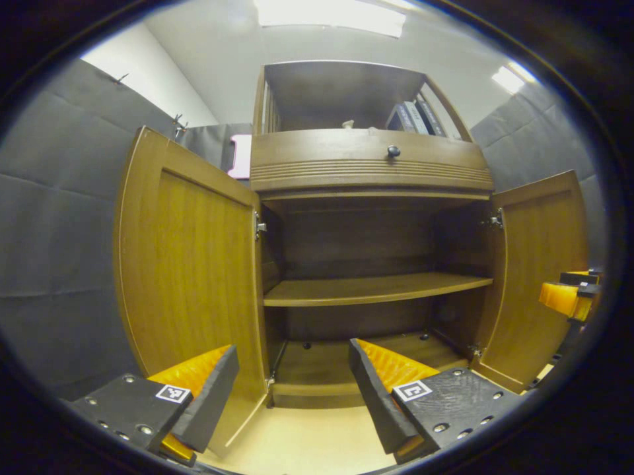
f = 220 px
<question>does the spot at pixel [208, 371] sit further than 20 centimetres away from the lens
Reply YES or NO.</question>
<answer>NO.</answer>
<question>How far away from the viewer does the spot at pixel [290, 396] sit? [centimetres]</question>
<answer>34.9</answer>
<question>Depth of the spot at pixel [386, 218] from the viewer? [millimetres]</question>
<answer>683</answer>
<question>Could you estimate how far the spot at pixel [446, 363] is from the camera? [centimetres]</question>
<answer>40.6</answer>
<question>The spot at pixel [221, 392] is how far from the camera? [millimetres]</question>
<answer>80</answer>
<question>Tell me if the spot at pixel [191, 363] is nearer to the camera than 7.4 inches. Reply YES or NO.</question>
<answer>YES.</answer>
